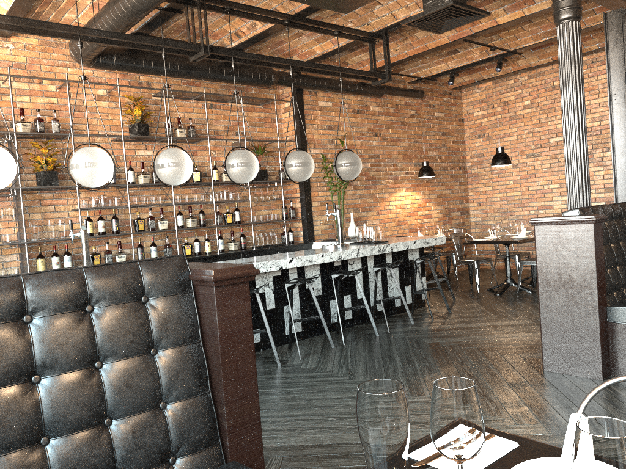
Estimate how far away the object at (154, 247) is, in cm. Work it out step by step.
Edge pixels: (152, 236), (154, 258)
Actual size: about 26.6 cm
Size in pixels = sqrt((154 - 152)^2 + (258 - 236)^2) = 22 px
Focal length: about 540 px
Depth = focal length * actual size / size in pixels = 540 * 26.6 / 22 = 652.9 cm
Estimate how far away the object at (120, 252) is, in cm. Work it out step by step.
Edge pixels: (119, 241), (120, 262)
Actual size: about 25.5 cm
Size in pixels = sqrt((120 - 119)^2 + (262 - 241)^2) = 21 px
Depth = focal length * actual size / size in pixels = 540 * 25.5 / 21 = 655.7 cm
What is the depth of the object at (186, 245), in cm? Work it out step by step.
Edge pixels: (187, 237), (187, 256)
Actual size: about 25.5 cm
Size in pixels = 256 - 237 = 19 px
Depth = focal length * actual size / size in pixels = 540 * 25.5 / 19 = 724.7 cm
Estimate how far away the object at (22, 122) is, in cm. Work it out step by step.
Edge pixels: (23, 108), (23, 132)
Actual size: about 26.3 cm
Size in pixels = 132 - 108 = 24 px
Depth = focal length * actual size / size in pixels = 540 * 26.3 / 24 = 591.8 cm
